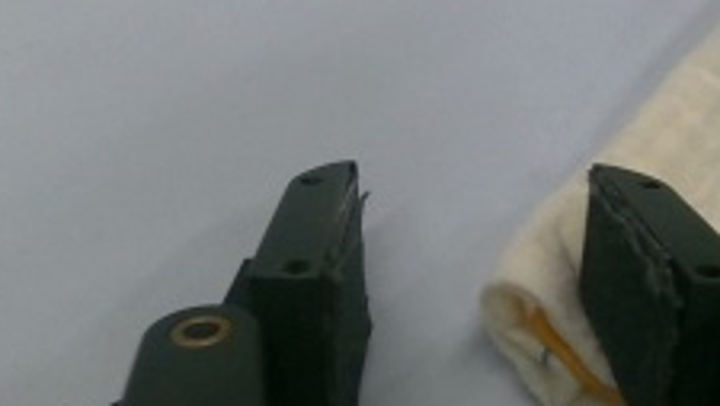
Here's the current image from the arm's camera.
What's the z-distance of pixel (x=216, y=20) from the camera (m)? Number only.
0.141
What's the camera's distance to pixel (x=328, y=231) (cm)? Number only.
8.6
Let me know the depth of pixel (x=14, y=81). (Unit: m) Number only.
0.134
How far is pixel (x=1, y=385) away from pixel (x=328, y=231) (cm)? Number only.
5.6
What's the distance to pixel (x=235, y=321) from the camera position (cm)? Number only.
7.7
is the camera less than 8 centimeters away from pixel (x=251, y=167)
No.
